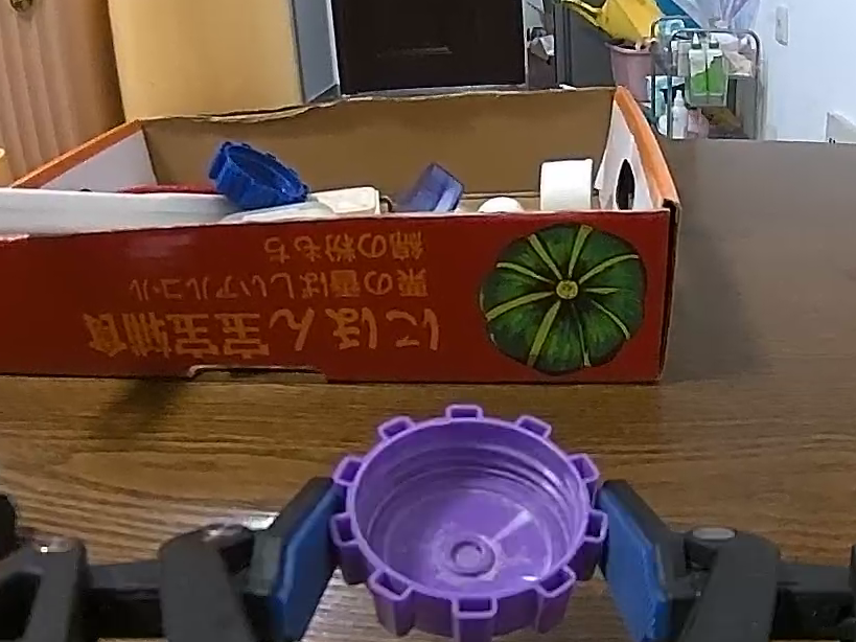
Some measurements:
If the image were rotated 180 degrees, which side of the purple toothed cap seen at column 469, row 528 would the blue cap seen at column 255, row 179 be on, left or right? right
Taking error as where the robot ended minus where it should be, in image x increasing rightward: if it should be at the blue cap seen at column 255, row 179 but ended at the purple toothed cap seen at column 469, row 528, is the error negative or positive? positive
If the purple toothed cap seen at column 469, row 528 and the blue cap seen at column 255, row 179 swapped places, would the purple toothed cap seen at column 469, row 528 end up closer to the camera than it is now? no
